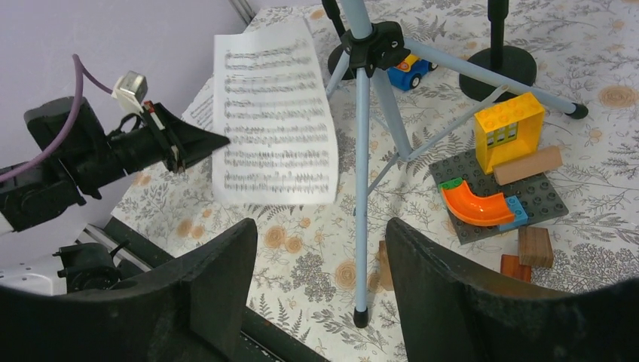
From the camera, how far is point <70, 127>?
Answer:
Maybe 0.378 m.
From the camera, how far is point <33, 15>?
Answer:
Maybe 0.611 m.
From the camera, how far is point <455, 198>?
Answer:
Maybe 0.410 m.
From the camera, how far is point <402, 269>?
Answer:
Maybe 0.118 m.
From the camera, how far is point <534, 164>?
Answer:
Maybe 0.401 m.
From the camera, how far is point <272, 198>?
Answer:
Maybe 0.518 m.
